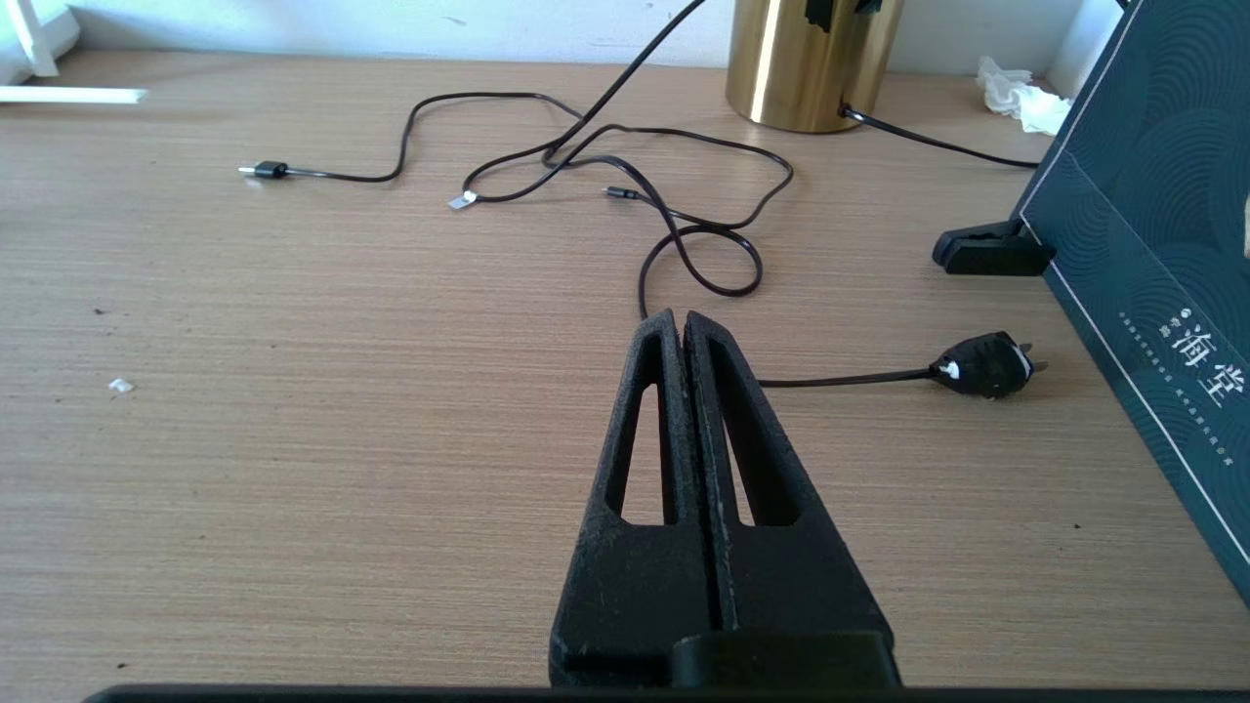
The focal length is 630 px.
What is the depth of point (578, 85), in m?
0.534
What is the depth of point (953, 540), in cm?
26.1
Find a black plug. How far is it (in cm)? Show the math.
Location: (982, 367)
Opposite edges: (973, 338), (1002, 396)
Span in the image = √((1002 - 973)² + (396 - 338)²) = 65 px
Actual span ≈ 3.1 cm
Depth = focal length × actual span / span in the image = 630 × 3.1 / 65 = 30.0 cm
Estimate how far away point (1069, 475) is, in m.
0.285
